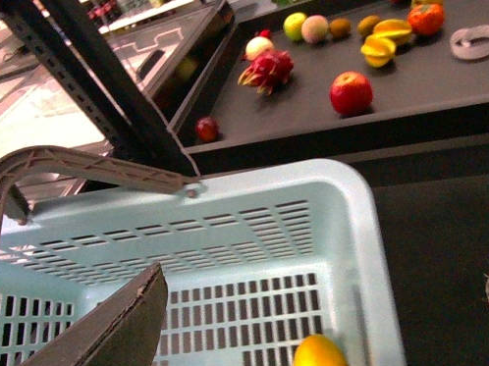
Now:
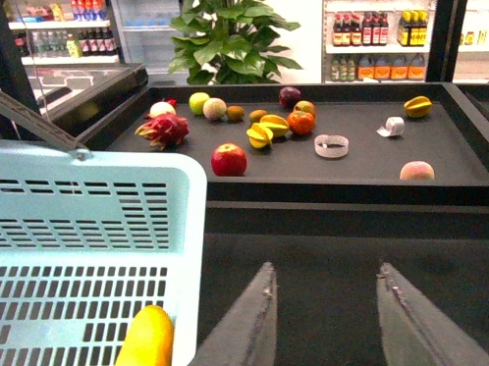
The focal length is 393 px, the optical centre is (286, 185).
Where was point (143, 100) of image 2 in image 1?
[236, 40]
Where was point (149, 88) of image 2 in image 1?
[238, 24]
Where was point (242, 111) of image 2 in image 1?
[347, 23]
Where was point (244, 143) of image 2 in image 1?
[361, 64]
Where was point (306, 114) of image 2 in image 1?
[432, 7]
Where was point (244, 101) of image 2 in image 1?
[345, 9]
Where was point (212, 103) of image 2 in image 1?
[311, 23]
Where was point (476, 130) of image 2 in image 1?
out of view
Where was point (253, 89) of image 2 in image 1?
out of view
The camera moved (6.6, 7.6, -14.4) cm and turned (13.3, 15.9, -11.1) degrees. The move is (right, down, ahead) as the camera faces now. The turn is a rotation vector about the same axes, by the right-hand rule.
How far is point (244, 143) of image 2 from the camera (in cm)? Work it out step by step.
Match in image 1: (361, 64)
Lens distortion: small
Without the rotation = (361, 64) rotated by (-13.3, -15.9, 11.1) degrees = (262, 165)
Shift in y = 165 - 143 = 22 px
Pixels from centre = 165 - 185 = -20 px
Depth = (focal length * move down - pixels from centre * move ahead) / shift = (393 * 7.6 - (-20) * (-14.4)) / 22 = (2986.8 - 288) / 22 = 2698.8 / 22 = 122.7 cm
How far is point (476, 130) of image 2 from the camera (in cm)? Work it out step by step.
Match in image 1: out of view, so can't triangulate
Estimated depth ~ 111.0 cm
